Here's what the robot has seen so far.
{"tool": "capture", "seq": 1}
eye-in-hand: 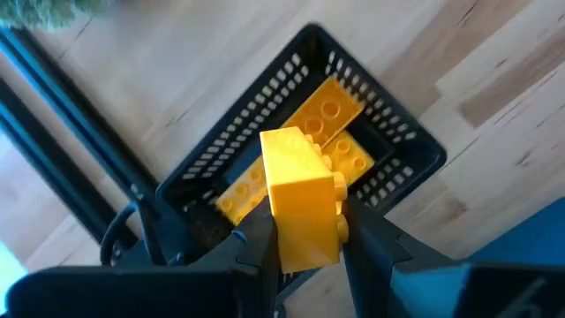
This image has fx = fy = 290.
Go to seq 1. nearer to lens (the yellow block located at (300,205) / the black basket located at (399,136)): The yellow block.
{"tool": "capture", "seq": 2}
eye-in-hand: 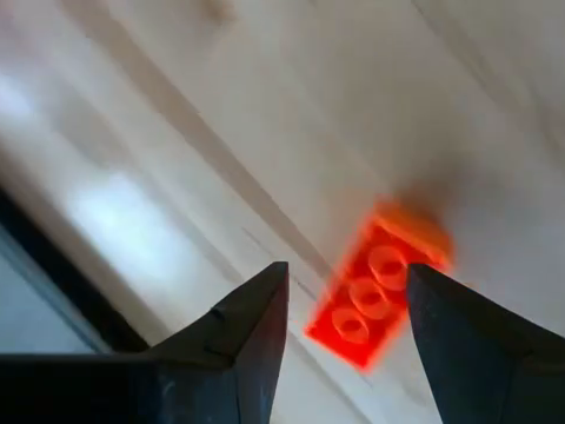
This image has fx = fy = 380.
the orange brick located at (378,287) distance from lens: 13 centimetres.
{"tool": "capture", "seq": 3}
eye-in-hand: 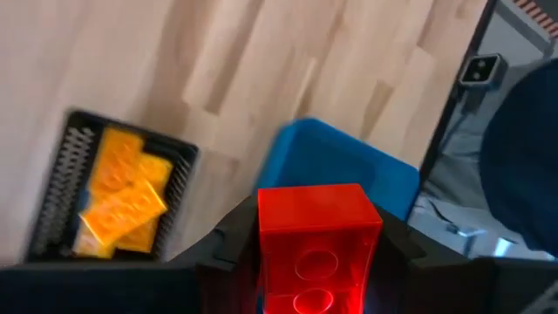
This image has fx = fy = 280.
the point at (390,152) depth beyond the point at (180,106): 11 centimetres.
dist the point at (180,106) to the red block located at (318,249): 28 centimetres.
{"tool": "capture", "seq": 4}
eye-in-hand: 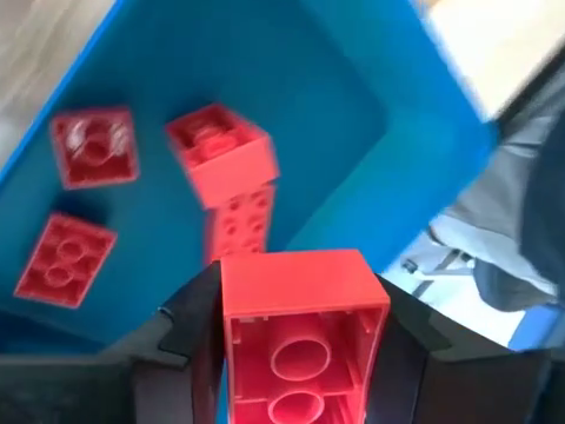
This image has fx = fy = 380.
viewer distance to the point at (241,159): 15 centimetres.
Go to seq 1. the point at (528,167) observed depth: 20 centimetres.
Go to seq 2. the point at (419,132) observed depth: 13 centimetres.
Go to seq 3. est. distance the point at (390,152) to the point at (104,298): 43 centimetres.
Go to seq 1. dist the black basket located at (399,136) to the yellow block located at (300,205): 13 centimetres.
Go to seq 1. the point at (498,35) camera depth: 20 centimetres.
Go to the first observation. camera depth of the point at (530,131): 20 centimetres.
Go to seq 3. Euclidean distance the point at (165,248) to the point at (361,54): 34 centimetres.
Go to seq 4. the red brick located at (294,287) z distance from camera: 8 centimetres.
